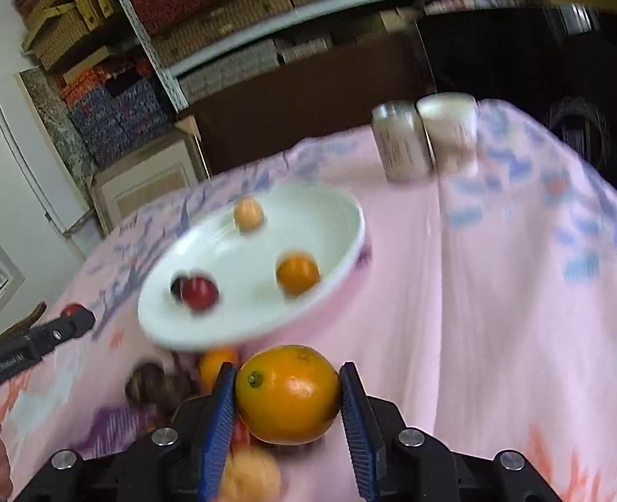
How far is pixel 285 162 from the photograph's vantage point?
60.9cm

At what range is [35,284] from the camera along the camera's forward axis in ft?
3.652

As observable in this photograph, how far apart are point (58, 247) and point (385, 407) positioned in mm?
1628

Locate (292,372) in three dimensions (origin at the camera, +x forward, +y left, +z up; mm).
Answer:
(108, 5, -40)

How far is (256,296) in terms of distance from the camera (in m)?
0.332

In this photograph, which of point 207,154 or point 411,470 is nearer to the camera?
point 411,470

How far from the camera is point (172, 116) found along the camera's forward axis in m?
1.297

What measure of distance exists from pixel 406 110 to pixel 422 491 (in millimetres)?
407

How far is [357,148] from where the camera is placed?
55.5cm

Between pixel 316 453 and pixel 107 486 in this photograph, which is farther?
pixel 316 453

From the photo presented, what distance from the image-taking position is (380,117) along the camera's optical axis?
392 mm

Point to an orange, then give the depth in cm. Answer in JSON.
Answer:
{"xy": [288, 395], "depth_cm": 10.3}

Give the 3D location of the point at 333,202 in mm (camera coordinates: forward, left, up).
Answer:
(385, -28, 54)

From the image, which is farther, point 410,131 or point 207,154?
point 207,154

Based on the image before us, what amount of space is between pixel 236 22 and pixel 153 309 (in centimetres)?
106.8

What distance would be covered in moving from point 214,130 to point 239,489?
49.41 inches

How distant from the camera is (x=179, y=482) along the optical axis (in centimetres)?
6.0

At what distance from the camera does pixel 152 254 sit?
0.512m
